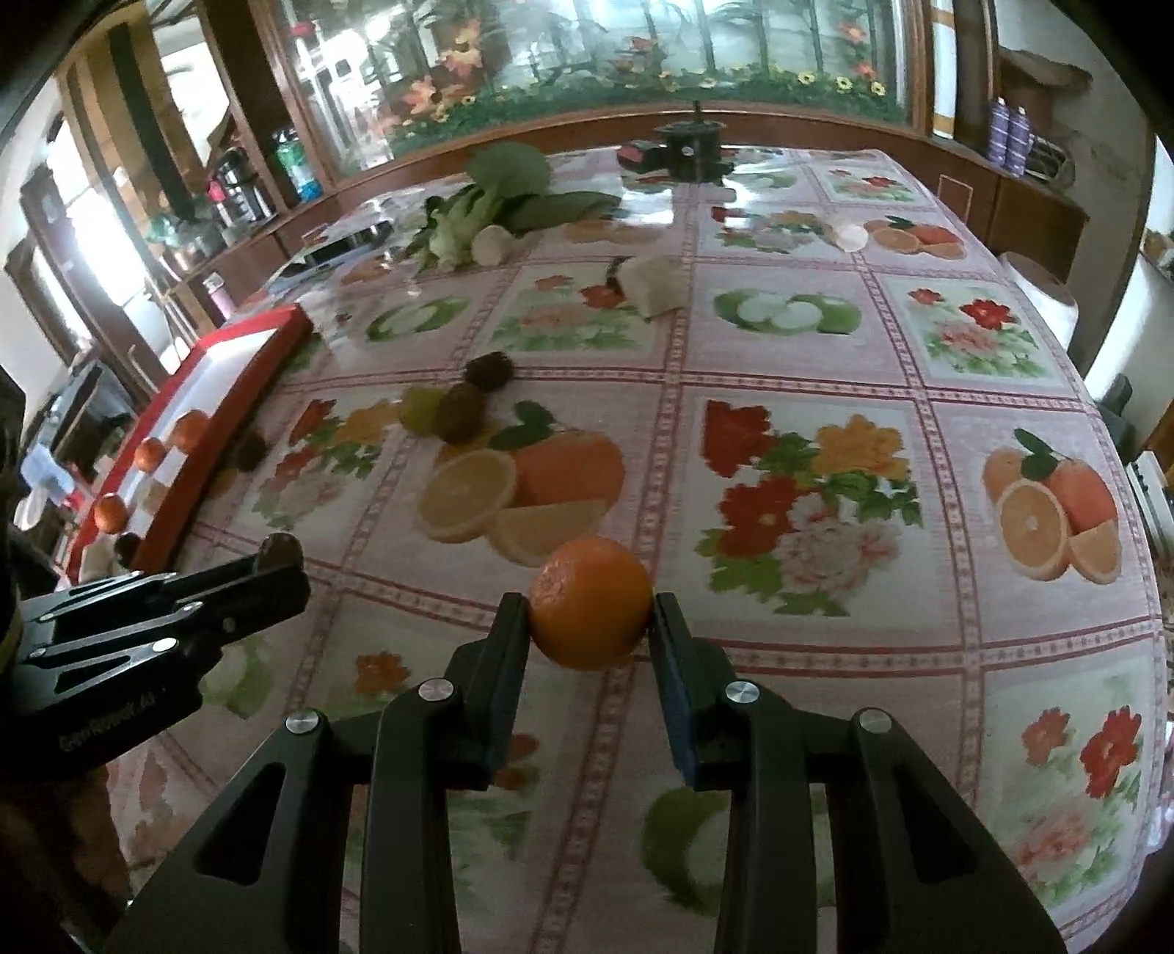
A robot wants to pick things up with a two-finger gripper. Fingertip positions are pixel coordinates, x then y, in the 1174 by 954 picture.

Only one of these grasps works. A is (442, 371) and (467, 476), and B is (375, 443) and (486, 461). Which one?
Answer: A

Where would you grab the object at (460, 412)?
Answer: [[390, 413], [511, 426]]

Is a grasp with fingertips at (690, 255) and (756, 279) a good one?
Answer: No

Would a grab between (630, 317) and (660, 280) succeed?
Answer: Yes

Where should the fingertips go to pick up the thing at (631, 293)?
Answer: [[594, 304], [704, 288]]

